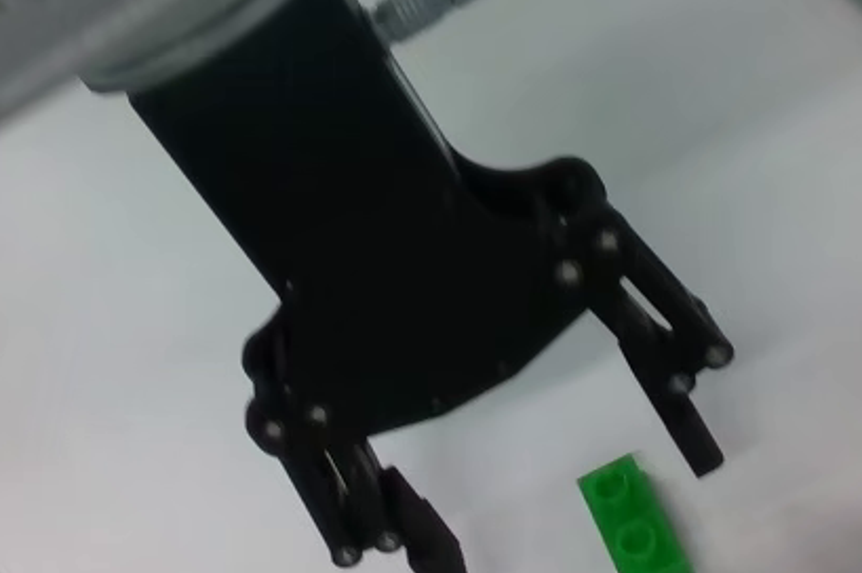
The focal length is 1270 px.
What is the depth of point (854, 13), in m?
0.384
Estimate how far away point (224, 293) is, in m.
0.427
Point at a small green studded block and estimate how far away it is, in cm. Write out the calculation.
Pixel: (637, 529)
Endpoints: (605, 543), (666, 514)
Size in pixels = √((666 − 605)² + (543 − 514)²) = 68 px
Real size ≈ 1.6 cm
Depth = focal length × real size / size in pixels = 1270 × 1.6 / 68 = 29.9 cm
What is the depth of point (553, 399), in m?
0.345
